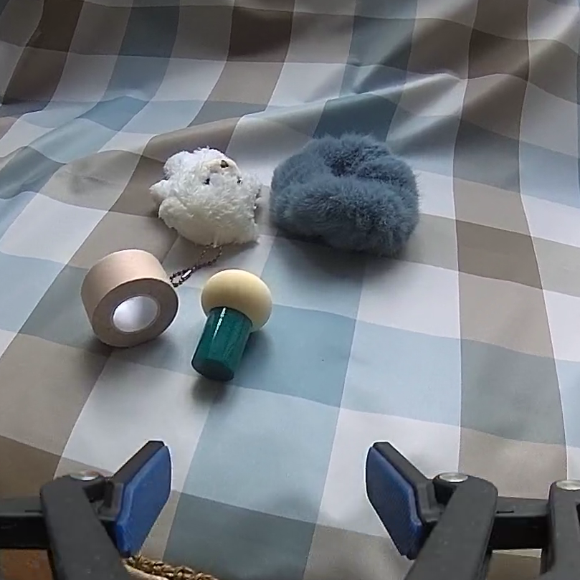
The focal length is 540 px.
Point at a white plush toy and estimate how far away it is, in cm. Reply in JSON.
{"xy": [211, 198], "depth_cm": 31.8}
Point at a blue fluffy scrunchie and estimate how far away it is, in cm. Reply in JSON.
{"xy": [344, 198], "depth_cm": 30.9}
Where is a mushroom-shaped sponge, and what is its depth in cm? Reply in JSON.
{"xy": [233, 327], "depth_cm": 26.5}
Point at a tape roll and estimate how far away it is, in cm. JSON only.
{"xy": [130, 309], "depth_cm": 27.3}
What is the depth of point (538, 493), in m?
0.229
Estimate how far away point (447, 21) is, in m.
0.439
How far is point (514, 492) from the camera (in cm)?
23.0
